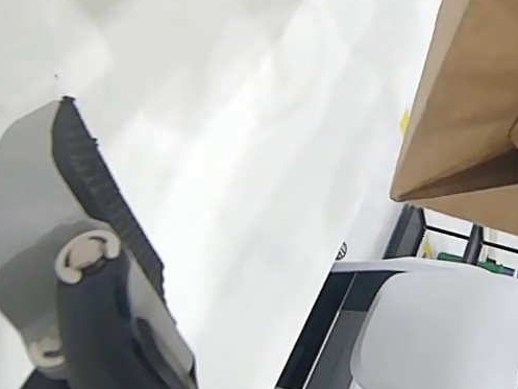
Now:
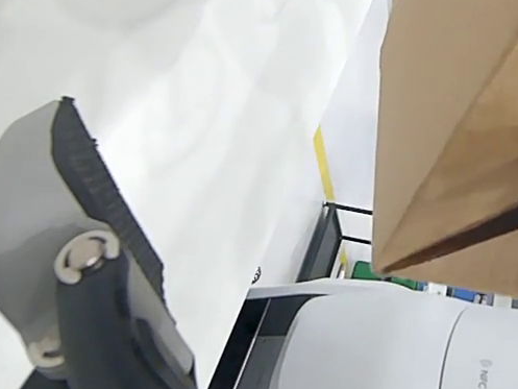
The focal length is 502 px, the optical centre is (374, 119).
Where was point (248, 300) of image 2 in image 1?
[333, 274]
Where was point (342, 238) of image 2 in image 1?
[426, 227]
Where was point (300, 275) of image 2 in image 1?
[387, 252]
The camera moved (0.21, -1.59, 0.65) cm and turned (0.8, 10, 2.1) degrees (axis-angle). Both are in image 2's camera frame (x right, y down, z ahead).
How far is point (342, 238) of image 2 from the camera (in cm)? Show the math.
Match in image 1: (426, 227)
Lens distortion: small
With the camera's turn undone = (426, 227) rotated by (-0.8, -10, -2.1) degrees = (342, 234)
Shift in y = 234 - 238 = -4 px, too small to triangulate
Depth by eye ~ 278.5 cm
